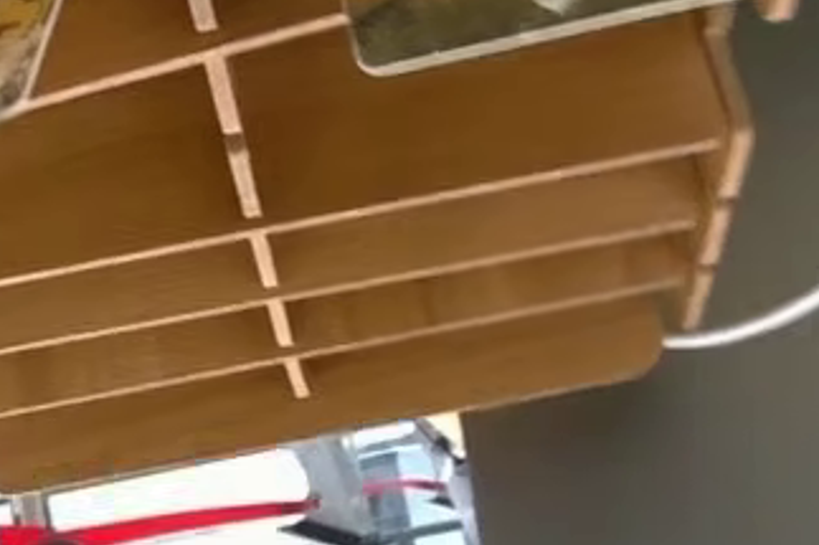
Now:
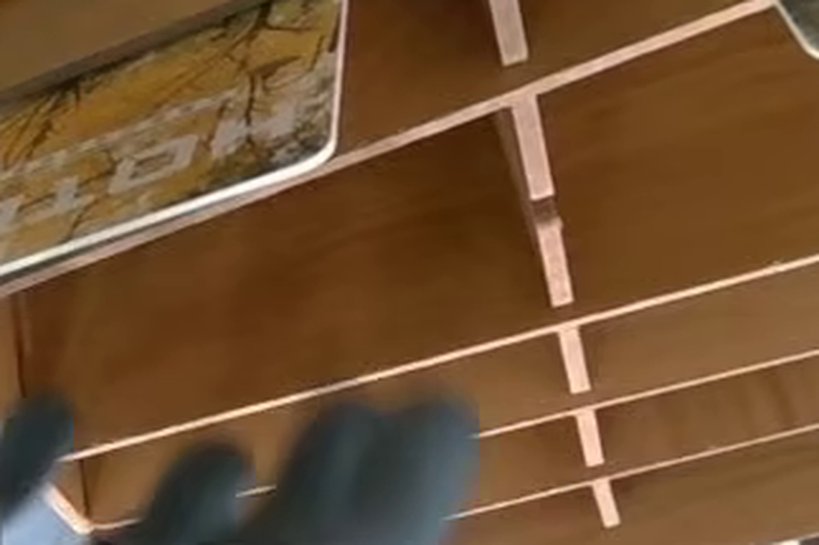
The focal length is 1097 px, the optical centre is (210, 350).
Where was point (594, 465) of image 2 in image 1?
[285, 345]
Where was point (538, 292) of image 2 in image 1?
[233, 206]
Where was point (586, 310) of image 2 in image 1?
[272, 222]
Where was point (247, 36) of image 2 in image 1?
out of view
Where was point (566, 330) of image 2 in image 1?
[256, 237]
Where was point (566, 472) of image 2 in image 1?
[263, 350]
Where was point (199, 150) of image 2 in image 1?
out of view
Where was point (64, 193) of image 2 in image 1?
out of view
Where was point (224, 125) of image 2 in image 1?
out of view
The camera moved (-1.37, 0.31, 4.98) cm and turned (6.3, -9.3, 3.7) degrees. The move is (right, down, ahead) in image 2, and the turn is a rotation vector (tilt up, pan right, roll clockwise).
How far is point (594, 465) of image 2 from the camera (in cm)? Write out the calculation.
Match in image 1: (285, 345)
Lens distortion: small
Without the rotation = (285, 345) rotated by (-6.3, 9.3, -3.7) degrees = (472, 457)
Shift in x = 472 − 594 = -122 px
Pixels from centre = 472 − 210 = 262 px
Depth = (focal length × move right − pixels from centre × move ahead) ÷ shift = (1097 × (-1.37) − 262 × 4.98) ÷ (-122) = (-1502.89 − 1304.76) ÷ (-122) = -2807.65 ÷ (-122) = 23.0 cm
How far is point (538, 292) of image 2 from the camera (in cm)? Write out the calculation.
Match in image 1: (233, 206)
Lens distortion: small
Without the rotation = (233, 206) rotated by (-6.3, 9.3, -3.7) degrees = (407, 319)
Shift in x = 407 − 538 = -131 px
Pixels from centre = 407 − 210 = 197 px
Depth = (focal length × move right − pixels from centre × move ahead) ÷ shift = (1097 × (-1.37) − 197 × 4.98) ÷ (-131) = (-1502.89 − 981.06) ÷ (-131) = -2483.95 ÷ (-131) = 19.0 cm
